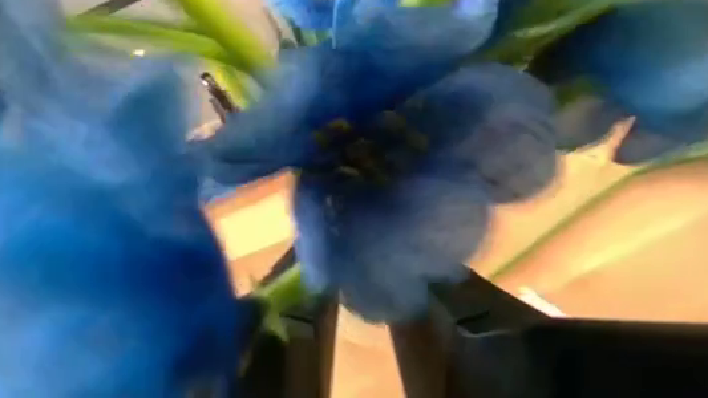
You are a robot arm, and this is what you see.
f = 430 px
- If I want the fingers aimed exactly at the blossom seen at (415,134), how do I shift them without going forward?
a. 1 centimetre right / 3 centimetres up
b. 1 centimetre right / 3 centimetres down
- a.
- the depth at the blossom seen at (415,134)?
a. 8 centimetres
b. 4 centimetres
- a.
